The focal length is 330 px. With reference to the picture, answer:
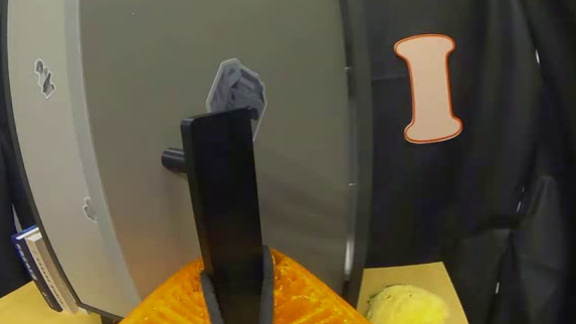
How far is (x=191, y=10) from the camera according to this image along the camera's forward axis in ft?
0.424

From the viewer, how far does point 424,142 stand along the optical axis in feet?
2.685

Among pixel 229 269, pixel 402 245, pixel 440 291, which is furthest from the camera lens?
pixel 402 245

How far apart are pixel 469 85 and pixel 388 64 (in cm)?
24.3

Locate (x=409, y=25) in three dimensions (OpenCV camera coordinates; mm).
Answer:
(336, -393, 745)

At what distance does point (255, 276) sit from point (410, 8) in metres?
0.860

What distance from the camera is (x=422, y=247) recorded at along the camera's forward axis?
2.943 feet

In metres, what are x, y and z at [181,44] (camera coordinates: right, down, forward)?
(-0.047, -0.058, 0.128)

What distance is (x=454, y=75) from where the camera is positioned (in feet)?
2.491

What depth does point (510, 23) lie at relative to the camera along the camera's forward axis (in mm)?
665

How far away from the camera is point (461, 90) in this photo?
766 millimetres

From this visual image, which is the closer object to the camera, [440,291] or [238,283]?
[238,283]

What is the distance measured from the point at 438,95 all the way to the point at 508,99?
214mm

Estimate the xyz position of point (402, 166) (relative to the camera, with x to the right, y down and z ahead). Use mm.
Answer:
(312, 21, 844)

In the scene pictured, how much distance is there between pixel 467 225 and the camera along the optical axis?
84.4cm

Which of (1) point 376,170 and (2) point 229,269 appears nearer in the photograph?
(2) point 229,269

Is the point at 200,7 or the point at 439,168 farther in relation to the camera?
the point at 439,168

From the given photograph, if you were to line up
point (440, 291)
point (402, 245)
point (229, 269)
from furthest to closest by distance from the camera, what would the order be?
point (402, 245) → point (440, 291) → point (229, 269)

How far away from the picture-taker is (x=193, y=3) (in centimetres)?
12.9

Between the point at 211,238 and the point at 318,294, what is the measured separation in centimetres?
4.7

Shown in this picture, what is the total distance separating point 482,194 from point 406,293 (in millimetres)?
423

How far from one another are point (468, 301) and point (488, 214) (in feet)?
1.139

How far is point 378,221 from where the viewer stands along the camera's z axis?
35.23 inches
